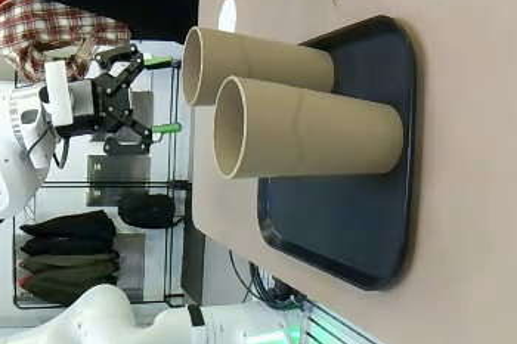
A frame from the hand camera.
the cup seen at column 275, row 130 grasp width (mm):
72
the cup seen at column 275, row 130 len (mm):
172
